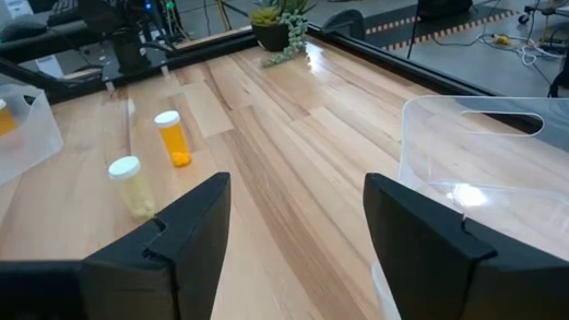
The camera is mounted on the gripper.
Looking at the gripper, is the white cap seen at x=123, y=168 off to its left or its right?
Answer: Left
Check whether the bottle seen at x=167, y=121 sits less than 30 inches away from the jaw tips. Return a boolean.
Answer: True
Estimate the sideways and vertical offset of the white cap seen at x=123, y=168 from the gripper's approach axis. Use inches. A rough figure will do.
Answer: 5 inches to the left / 3 inches down
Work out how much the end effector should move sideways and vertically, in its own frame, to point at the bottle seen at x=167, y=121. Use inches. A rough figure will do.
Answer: 5 inches to the left / 3 inches down
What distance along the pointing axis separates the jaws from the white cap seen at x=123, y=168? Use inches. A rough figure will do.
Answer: 7 inches
